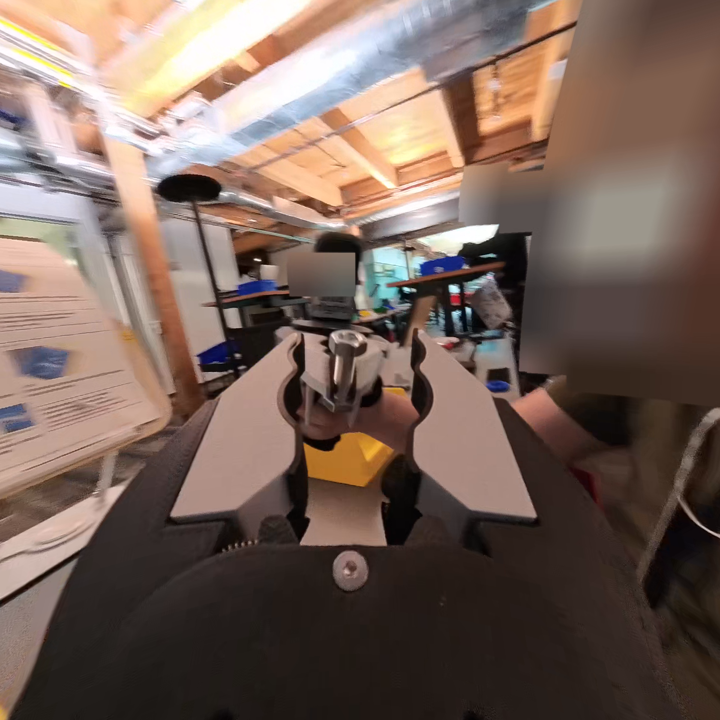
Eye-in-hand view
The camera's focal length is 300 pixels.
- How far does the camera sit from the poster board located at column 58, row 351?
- Around 0.472 m.
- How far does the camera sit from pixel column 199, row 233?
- Around 2.026 m.
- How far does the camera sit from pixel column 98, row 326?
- Around 0.529 m.
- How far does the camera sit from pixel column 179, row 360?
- Around 2.979 m.
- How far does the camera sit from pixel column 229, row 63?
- Around 2.919 m.
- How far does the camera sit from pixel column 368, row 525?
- Around 0.402 m.
